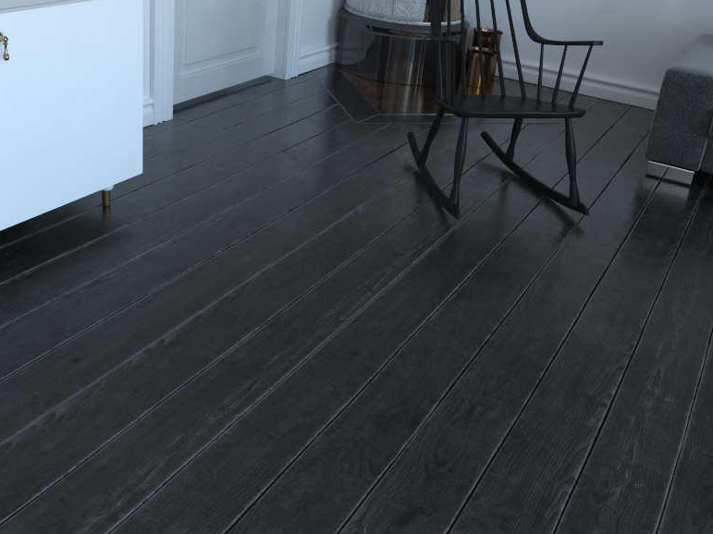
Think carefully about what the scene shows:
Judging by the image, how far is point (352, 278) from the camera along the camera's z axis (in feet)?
8.16

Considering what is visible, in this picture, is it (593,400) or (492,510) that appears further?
(593,400)

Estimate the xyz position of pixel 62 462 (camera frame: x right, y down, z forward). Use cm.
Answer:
(-60, 39, 170)

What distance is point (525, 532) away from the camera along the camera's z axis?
1.68 meters

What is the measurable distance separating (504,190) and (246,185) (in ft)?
3.34

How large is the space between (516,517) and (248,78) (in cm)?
299

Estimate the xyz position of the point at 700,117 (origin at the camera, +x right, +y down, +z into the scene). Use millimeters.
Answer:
(1411, -612, 3325)

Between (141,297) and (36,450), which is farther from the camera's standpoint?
(141,297)

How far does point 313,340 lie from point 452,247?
0.76 m

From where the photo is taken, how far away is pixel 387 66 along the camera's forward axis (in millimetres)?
4429

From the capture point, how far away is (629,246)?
2.89 metres

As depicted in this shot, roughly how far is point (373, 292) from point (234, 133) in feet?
4.56

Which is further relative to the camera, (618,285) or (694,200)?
(694,200)

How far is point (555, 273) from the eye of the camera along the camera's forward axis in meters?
2.65

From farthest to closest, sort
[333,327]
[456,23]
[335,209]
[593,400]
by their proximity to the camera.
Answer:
[456,23], [335,209], [333,327], [593,400]

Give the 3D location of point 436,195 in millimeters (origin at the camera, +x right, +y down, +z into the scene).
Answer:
(301, -272, 3082)

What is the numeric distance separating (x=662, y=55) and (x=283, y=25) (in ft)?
6.80

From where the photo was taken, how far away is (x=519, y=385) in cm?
210

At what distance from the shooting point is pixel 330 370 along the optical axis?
207cm

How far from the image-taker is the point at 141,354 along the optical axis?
6.71 feet

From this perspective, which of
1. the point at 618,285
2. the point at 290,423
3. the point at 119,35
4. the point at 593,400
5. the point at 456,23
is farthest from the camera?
the point at 456,23

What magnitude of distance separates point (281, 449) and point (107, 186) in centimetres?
121

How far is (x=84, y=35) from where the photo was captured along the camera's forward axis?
2.30 metres
